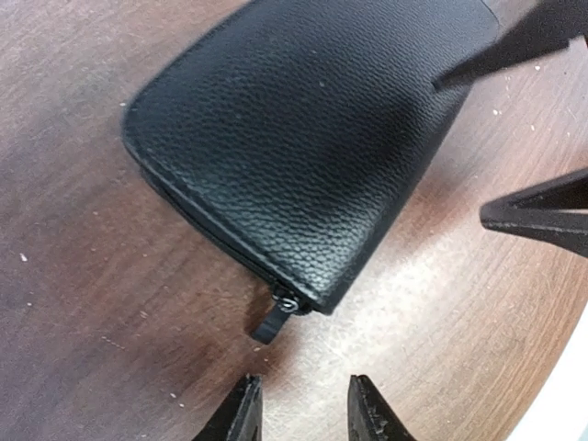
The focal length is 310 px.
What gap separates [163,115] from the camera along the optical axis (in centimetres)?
9.0

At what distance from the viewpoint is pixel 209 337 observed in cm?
12.0

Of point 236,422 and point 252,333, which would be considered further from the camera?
point 252,333

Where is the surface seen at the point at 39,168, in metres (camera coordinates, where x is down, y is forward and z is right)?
(-0.029, 0.107, -0.123)

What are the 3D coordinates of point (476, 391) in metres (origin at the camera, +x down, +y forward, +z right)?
(0.098, 0.148, 0.105)

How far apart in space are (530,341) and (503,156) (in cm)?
12.6

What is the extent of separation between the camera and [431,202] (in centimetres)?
14.9

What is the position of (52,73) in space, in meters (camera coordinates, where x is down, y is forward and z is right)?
(-0.081, 0.110, -0.129)

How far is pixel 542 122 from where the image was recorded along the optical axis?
18.4 cm

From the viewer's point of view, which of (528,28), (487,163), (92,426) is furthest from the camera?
(487,163)

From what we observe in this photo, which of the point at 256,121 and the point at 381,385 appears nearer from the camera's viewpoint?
the point at 256,121

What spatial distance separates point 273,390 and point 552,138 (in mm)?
266

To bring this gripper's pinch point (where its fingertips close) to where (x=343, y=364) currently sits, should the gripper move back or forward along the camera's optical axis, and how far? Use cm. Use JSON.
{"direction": "forward", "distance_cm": 3.9}

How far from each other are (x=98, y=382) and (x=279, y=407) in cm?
8.4

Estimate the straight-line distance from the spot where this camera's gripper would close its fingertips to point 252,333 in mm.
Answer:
39

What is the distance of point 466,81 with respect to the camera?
90mm

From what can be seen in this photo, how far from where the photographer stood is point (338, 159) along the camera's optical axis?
0.106m

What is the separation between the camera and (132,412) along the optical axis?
0.108 meters

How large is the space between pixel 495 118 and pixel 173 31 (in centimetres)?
20.1

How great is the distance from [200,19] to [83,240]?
123 millimetres

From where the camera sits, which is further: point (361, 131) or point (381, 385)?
point (381, 385)

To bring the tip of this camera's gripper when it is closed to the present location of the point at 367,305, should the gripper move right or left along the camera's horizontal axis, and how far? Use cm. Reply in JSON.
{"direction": "right", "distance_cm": 2.9}

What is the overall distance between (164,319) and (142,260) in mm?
26

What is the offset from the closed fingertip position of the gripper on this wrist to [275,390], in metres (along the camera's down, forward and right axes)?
(0.018, 0.031, -0.013)

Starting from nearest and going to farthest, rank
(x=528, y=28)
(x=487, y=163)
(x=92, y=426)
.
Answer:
(x=528, y=28) → (x=92, y=426) → (x=487, y=163)

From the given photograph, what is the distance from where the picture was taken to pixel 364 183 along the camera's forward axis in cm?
10.9

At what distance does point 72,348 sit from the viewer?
0.105 m
